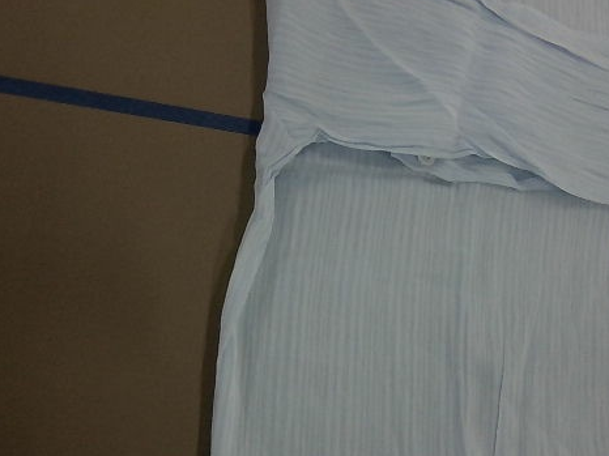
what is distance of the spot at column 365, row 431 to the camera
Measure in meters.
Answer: 0.326 meters
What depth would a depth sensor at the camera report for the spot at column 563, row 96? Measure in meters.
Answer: 0.420 meters
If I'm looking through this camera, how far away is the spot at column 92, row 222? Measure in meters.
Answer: 0.328 meters
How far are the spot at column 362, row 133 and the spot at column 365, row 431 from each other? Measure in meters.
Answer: 0.173 meters
